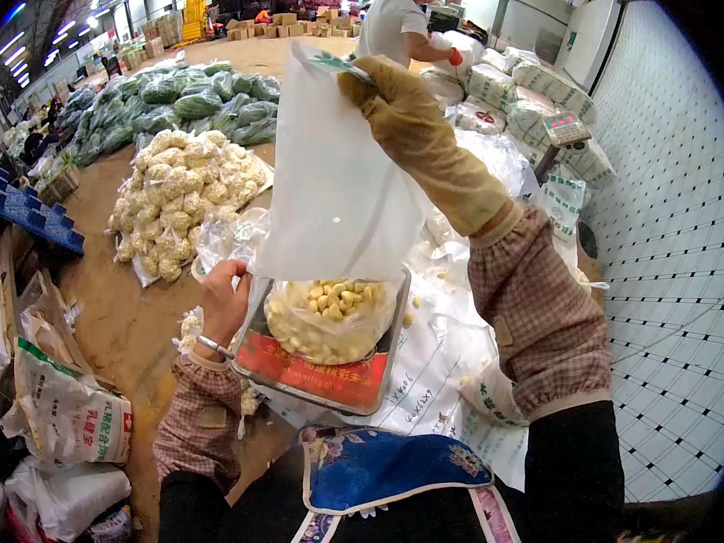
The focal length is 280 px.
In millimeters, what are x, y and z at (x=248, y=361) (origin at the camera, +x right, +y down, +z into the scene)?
(-207, 163, 462)

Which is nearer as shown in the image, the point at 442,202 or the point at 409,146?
the point at 409,146

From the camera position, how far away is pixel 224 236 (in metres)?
1.029

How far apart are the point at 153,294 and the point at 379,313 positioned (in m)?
1.526

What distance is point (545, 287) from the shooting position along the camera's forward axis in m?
0.187

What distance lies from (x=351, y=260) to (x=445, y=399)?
0.424 metres

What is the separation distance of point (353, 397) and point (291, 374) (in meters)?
0.119

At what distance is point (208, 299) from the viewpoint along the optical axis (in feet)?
0.967

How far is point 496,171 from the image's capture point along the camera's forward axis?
33.00 inches

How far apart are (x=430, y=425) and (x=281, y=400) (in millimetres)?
784

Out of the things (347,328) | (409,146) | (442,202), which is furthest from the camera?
(347,328)

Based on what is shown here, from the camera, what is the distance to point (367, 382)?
475 mm

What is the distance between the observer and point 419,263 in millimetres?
743

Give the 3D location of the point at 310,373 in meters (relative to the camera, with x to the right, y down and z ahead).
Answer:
(-0.092, 0.183, 0.473)

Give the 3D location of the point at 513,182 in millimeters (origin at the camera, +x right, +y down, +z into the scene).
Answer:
(544, -322, 854)

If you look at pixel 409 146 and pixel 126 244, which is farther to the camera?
pixel 126 244

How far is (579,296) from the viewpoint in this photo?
0.186 metres

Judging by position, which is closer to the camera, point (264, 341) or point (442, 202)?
point (442, 202)

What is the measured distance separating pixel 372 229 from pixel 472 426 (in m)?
0.512

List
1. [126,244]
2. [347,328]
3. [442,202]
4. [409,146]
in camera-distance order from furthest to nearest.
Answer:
1. [126,244]
2. [347,328]
3. [442,202]
4. [409,146]

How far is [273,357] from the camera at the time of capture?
47.3cm

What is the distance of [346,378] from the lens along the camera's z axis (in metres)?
0.477

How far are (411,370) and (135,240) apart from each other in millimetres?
1665
